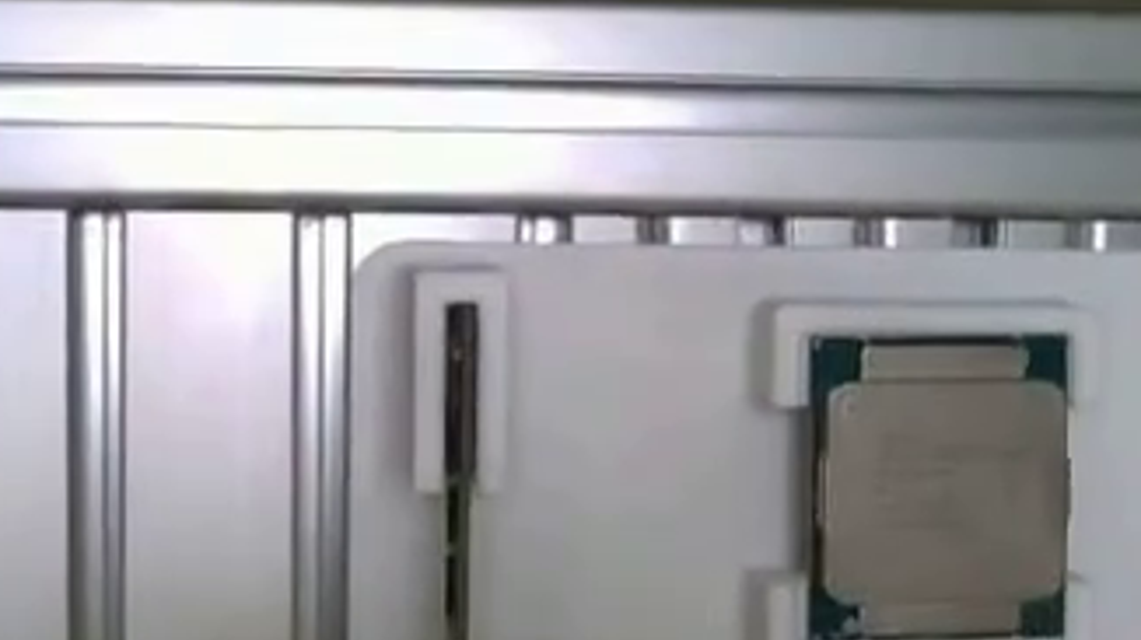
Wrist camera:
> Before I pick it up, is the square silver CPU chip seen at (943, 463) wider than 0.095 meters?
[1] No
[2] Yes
1
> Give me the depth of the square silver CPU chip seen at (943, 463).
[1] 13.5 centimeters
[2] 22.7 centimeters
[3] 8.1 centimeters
2
